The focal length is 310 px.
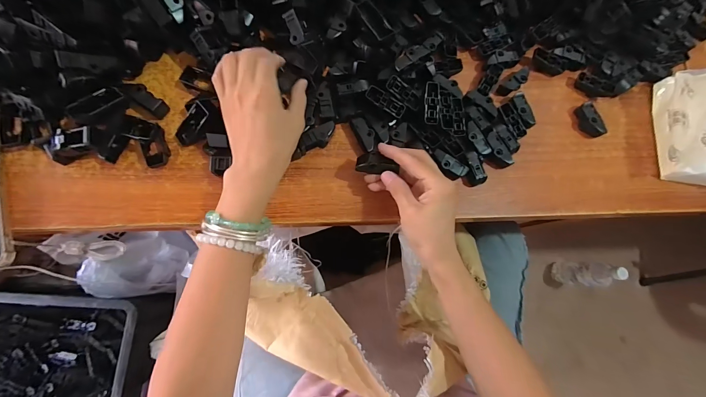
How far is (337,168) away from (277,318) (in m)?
0.187

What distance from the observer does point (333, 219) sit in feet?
1.158

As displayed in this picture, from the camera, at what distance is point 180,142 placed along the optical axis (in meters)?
0.352

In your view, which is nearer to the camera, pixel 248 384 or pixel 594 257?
pixel 248 384

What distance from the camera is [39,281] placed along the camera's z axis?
2.649 ft

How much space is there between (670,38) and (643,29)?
2.15 inches

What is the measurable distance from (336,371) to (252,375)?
0.169m

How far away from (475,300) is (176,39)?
16.83 inches

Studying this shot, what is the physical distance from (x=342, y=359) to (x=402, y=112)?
0.276 meters

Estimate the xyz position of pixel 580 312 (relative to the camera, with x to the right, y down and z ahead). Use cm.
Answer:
(72.4, 36.3, 100.0)

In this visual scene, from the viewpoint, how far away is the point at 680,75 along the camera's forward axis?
15.70 inches

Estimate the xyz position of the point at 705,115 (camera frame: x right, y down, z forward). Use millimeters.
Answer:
(419, -99, 373)

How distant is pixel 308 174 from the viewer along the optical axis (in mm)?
361

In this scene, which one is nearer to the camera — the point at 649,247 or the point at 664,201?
the point at 664,201

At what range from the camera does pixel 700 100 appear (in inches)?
15.00

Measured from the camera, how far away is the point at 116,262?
71.1cm

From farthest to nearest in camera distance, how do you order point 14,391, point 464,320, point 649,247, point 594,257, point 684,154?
point 594,257 > point 649,247 > point 14,391 > point 684,154 > point 464,320

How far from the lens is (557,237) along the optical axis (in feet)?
3.805

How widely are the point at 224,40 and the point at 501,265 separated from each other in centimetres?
50.0

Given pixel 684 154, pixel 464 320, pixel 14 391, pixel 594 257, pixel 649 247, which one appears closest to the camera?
pixel 464 320

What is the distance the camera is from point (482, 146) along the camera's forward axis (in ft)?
1.226

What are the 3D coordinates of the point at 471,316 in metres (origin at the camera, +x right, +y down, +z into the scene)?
(0.118, 0.118, 0.314)

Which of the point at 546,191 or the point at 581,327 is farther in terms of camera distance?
the point at 581,327
